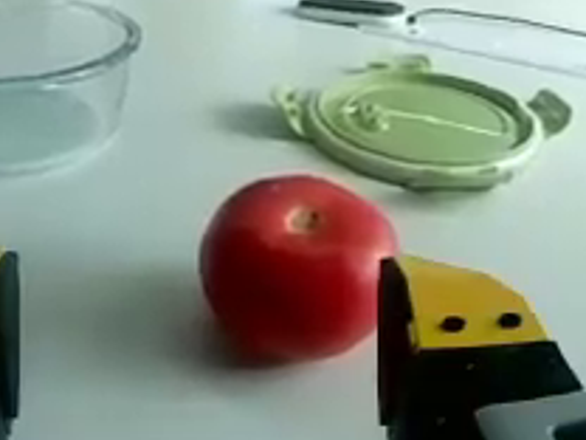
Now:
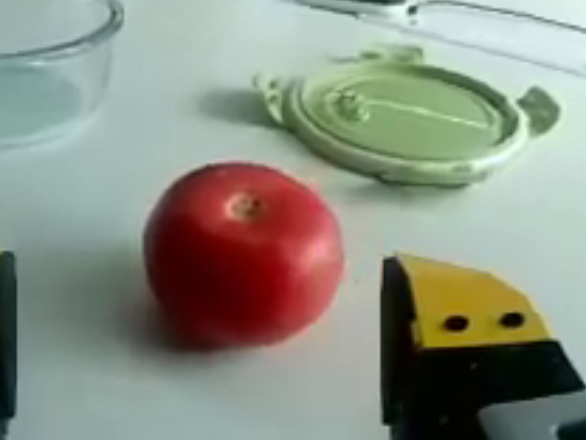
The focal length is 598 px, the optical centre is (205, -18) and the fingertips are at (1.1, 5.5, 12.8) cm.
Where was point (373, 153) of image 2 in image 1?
[398, 161]
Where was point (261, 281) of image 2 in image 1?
[330, 290]
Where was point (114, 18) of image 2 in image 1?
[130, 37]
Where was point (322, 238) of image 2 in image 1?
[380, 246]
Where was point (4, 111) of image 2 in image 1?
[16, 134]
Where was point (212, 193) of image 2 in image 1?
[269, 206]
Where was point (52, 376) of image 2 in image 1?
[70, 390]
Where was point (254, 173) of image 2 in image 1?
[308, 185]
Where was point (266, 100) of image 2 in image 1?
[286, 113]
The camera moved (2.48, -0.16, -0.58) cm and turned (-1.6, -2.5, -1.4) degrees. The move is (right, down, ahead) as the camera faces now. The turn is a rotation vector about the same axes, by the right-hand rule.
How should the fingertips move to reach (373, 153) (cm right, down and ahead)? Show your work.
Match in image 1: (398, 161)
Lens distortion: too large to triangulate
Estimated depth ≈ 31.4 cm
Right of the camera ≈ 9.4 cm
Down from the camera ≈ 9.6 cm
From the fingertips = (right, down, depth) − fingertips = (9.4, 9.6, 31.4) − (1.1, 5.5, 12.8) = (8.3, 4.1, 18.6) cm
Between the fingers? no
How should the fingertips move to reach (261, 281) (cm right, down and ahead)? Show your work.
Match in image 1: (330, 290)
Lens distortion: too large to triangulate
Estimated depth ≈ 17.2 cm
Right of the camera ≈ 1.8 cm
Down from the camera ≈ 9.5 cm
From the fingertips = (right, down, depth) − fingertips = (1.8, 9.5, 17.2) − (1.1, 5.5, 12.8) = (0.7, 4.0, 4.4) cm
Between the fingers? no
